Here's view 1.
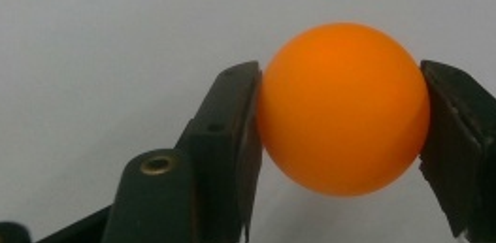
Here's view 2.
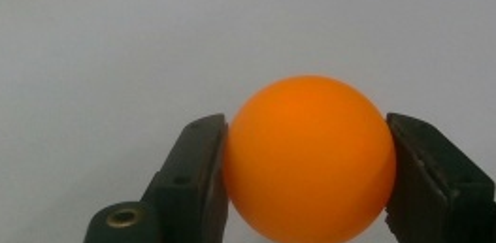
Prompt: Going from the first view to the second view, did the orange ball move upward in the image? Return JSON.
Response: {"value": "no"}

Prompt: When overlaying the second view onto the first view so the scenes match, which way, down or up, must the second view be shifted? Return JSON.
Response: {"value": "up"}

